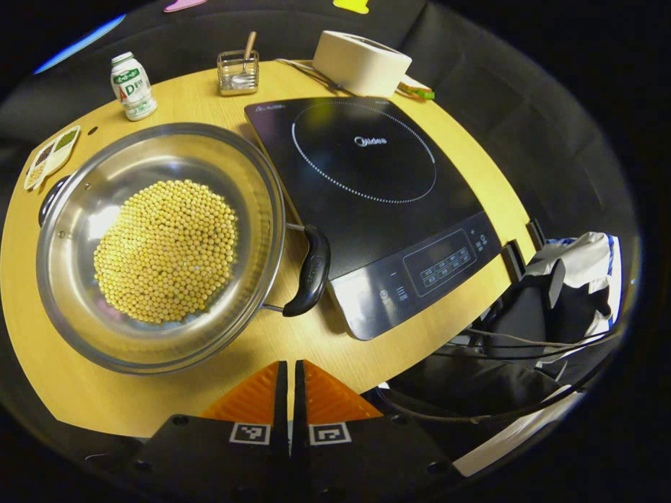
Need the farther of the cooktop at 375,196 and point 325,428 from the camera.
the cooktop at 375,196

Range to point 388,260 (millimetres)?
219 mm

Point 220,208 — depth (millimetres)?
214 mm

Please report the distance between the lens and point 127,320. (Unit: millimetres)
149 mm

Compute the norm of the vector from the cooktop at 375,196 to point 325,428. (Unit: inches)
9.0 in

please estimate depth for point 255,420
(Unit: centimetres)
6.6 cm

